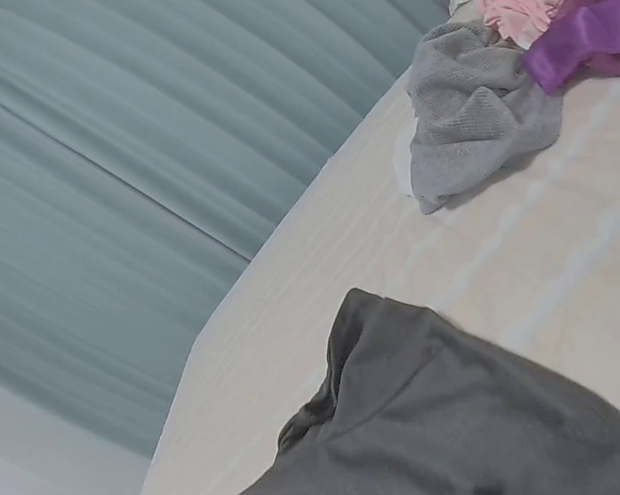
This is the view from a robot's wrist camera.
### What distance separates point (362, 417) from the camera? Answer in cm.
That's 23.7 cm.

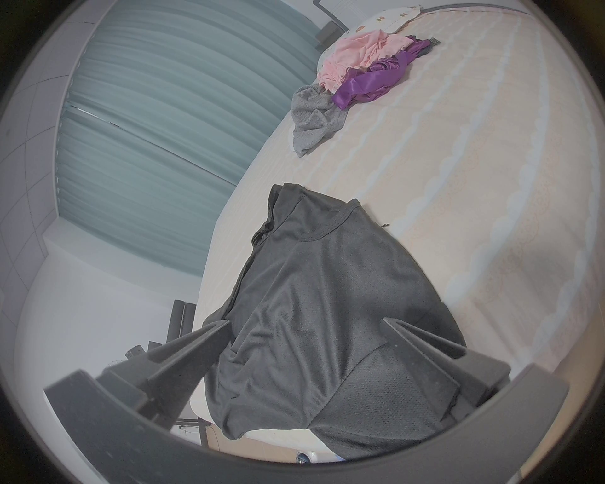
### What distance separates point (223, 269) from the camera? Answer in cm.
That's 57.2 cm.

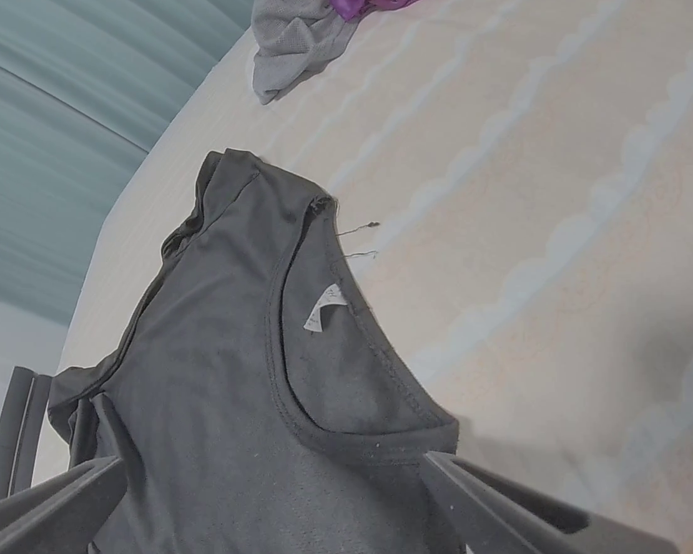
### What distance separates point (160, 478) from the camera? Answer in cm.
That's 19.4 cm.

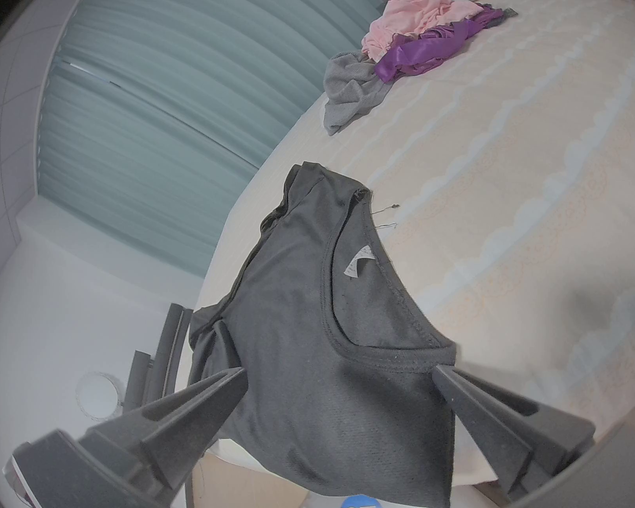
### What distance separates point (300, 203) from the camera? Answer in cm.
That's 33.2 cm.

